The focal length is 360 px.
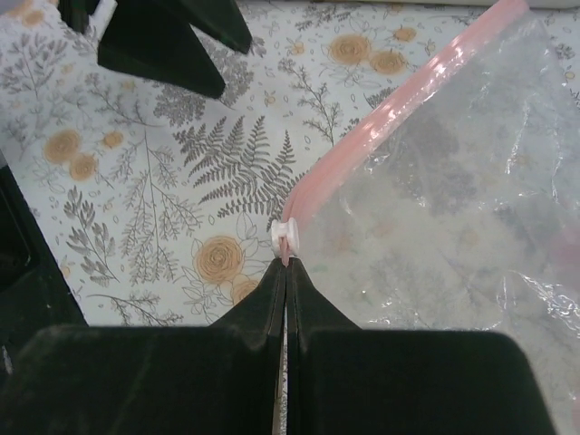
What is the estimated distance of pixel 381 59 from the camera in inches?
13.26

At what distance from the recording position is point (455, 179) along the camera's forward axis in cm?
28.0

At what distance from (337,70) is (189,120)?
15.0 cm

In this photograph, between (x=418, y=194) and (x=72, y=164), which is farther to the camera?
(x=72, y=164)

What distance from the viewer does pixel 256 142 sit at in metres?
0.323

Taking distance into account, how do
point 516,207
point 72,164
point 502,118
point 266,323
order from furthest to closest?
point 72,164, point 502,118, point 516,207, point 266,323

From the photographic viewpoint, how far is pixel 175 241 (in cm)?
29.8

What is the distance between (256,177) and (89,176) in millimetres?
166

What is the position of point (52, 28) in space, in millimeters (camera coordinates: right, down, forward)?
(-292, -236, 431)

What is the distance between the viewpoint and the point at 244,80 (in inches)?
13.90

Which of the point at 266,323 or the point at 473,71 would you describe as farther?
the point at 473,71

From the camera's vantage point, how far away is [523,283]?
0.246m

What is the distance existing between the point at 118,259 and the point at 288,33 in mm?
278

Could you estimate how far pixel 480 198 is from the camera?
272 millimetres

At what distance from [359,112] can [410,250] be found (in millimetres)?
133

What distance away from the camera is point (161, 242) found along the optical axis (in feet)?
0.983

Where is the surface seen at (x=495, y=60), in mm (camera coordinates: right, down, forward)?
(180, -142, 309)
